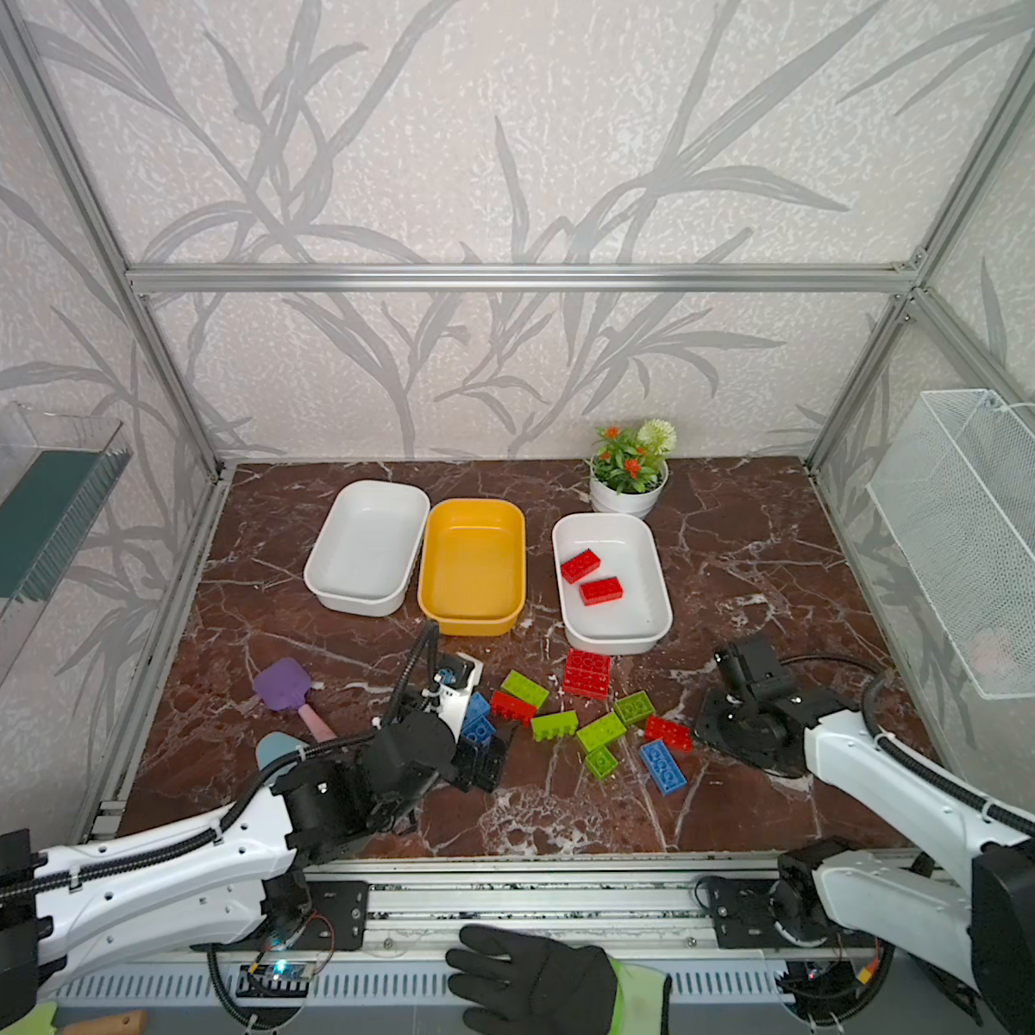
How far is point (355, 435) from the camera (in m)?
1.226
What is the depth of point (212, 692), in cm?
93.6
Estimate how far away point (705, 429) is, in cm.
122.4
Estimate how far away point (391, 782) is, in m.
0.572
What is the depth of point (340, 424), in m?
1.208
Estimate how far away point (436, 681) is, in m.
0.648
